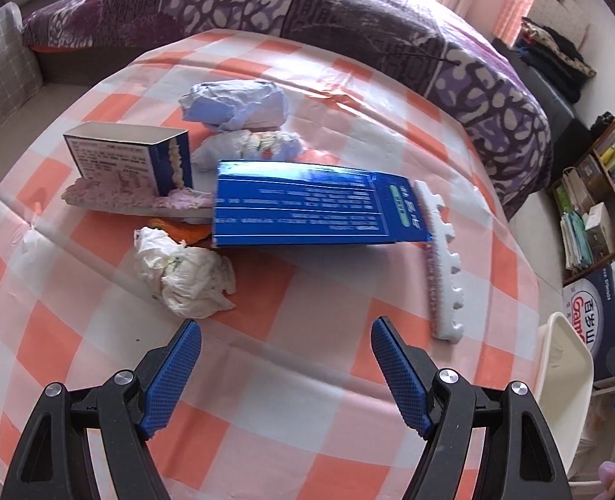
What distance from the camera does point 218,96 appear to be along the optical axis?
17.3 cm

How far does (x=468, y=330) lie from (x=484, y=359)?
0.110 feet

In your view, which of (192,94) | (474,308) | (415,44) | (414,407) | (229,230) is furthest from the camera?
(415,44)

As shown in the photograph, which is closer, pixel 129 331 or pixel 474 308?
pixel 129 331

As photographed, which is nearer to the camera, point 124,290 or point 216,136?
point 124,290

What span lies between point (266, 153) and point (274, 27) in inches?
13.59

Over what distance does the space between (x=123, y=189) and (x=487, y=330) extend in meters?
0.316

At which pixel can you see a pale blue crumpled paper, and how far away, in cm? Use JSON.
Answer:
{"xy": [234, 104], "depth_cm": 17.8}

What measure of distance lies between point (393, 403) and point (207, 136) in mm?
249

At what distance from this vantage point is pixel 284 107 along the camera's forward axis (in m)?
0.216

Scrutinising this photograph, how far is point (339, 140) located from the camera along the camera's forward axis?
0.239 meters

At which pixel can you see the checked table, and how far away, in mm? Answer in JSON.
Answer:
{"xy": [247, 423], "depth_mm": 132}

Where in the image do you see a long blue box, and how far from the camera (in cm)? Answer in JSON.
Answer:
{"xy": [314, 204], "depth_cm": 14.9}

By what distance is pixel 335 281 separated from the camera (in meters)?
0.182

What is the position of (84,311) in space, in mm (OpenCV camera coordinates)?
(-149, 41, 132)

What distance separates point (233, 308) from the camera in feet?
0.523

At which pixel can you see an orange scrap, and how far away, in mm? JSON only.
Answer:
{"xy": [182, 230], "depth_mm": 157}

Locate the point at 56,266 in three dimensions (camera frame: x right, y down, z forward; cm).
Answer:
(-18.6, 1.2, 13.6)

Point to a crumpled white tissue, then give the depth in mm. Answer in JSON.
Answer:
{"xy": [186, 273], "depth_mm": 132}

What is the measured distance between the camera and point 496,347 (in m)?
0.188

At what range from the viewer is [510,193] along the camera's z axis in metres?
0.382

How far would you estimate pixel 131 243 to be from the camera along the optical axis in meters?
0.160

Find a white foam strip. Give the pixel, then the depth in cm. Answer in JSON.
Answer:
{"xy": [440, 264], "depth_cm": 19.0}
